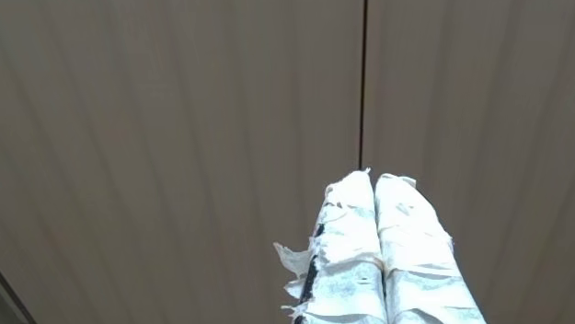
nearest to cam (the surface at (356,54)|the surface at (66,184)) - The surface at (356,54)
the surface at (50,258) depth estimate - 693 mm
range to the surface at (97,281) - 715 mm
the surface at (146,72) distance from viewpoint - 500 mm
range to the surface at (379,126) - 515 mm
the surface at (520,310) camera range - 688 mm
